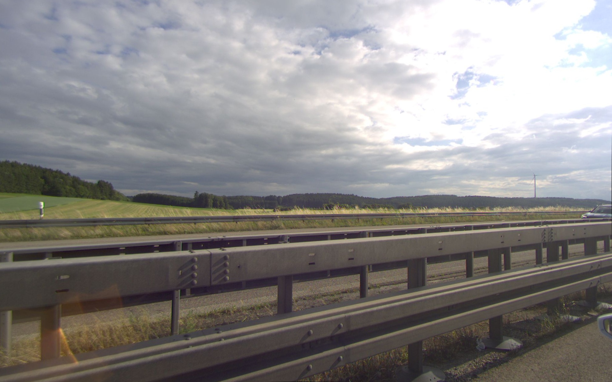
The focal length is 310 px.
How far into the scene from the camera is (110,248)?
9290 millimetres

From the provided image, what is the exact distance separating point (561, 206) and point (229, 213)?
36778 mm

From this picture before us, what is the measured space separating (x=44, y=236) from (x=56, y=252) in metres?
4.49

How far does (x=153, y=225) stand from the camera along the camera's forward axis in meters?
14.2

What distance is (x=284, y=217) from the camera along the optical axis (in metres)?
17.8

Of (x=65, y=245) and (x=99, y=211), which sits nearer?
(x=65, y=245)

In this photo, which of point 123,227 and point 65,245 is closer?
point 65,245

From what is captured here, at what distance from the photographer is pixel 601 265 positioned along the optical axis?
14.1 ft

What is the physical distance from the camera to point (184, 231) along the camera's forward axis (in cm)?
1391

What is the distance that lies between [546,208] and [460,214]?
14133 mm

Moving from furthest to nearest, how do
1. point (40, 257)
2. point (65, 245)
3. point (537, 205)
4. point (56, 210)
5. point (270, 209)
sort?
point (537, 205) > point (270, 209) > point (56, 210) > point (65, 245) > point (40, 257)

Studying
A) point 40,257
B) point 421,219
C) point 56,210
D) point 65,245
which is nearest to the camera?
point 40,257

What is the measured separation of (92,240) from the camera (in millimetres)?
10620

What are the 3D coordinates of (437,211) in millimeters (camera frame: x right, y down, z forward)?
(9819, 1359, 23903)

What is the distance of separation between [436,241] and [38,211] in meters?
15.3

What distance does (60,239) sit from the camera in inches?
441

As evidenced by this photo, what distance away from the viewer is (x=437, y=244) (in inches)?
435

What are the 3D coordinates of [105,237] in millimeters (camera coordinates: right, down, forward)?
(-7381, 1562, 11414)

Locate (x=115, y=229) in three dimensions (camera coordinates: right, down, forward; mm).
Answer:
(-8157, 1448, 13272)

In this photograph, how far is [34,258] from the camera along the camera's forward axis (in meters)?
7.75

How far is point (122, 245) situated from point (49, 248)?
1847 millimetres

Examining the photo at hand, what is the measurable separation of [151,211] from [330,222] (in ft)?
31.1
